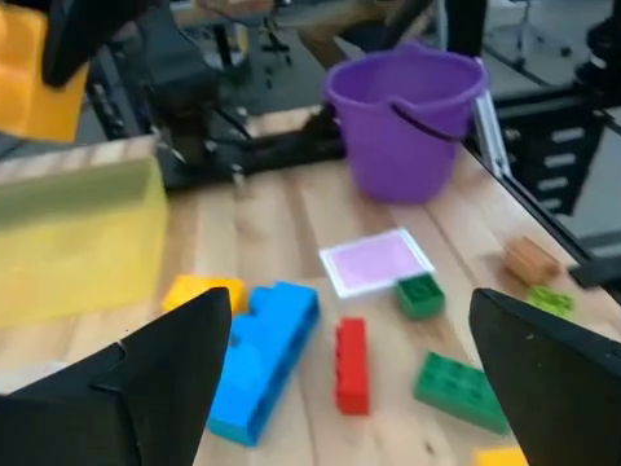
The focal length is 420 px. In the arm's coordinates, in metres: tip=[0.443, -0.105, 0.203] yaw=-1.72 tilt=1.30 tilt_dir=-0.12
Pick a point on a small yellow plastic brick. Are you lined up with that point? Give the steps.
Small yellow plastic brick: at (5, 99)
Spot straight below the gripper: below the picture
Offset right in the picture ≈ -0.174 m
Offset up in the picture ≈ 0.145 m
Picture right, in the arm's axes = (cos(yaw), sin(yaw)) = (cos(-1.72), sin(-1.72)) = (-0.149, -0.989)
Picture up, in the arm's axes = (-sin(yaw), cos(yaw)) = (0.989, -0.149)
Move = offset right · picture right + offset up · picture up = -0.174 · (-0.149, -0.989) + 0.145 · (0.989, -0.149) = (0.169, 0.150) m
Target = tip + move = (0.443, -0.105) + (0.169, 0.150) = (0.612, 0.045) m
Distance to move = √(0.169² + 0.150²) = 0.226 m
Lined up (within 0.02 m)? 0.226 ≥ 0.02, so no
